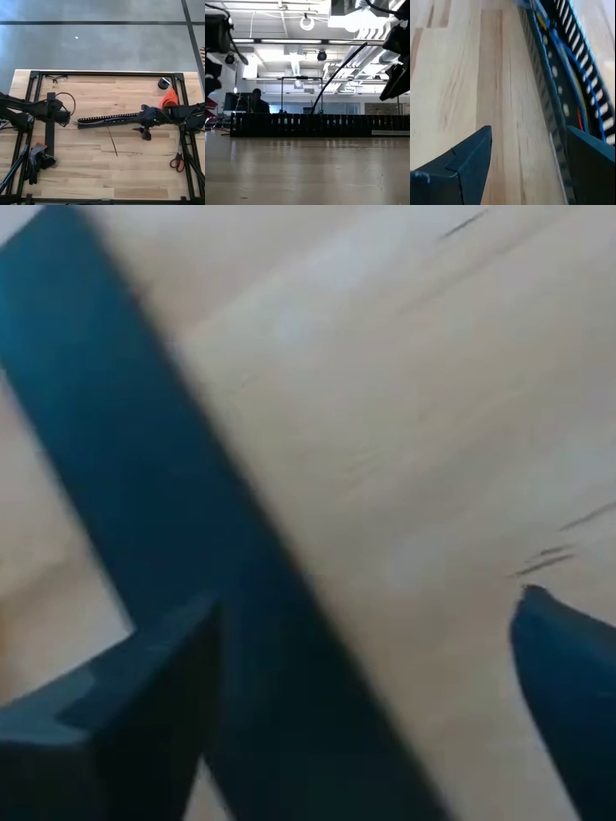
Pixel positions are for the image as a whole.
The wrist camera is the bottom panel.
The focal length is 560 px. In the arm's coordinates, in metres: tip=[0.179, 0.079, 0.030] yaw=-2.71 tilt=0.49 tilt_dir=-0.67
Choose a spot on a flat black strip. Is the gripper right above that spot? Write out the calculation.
Flat black strip: pixel (154, 530)
Spot straight below the gripper: (386, 600)
Gap right in the image ≈ -0.069 m
Gap up in the image ≈ 0.021 m
Image right, in the arm's axes = (cos(yaw), sin(yaw)) = (cos(-2.71), sin(-2.71)) = (-0.908, -0.418)
Image up, in the arm's axes = (-sin(yaw), cos(yaw)) = (0.418, -0.908)
Move = gap right * image right + gap up * image up = -0.069 * (-0.908, -0.418) + 0.021 * (0.418, -0.908) = (0.071, 0.010) m
New position = tip + move = (0.179, 0.079) + (0.071, 0.010) = (0.250, 0.089) m
Length of the move = sqrt(0.071^2 + 0.010^2) = 0.072 m
Lined up (within 0.02 m)? 0.072 >= 0.02, so no
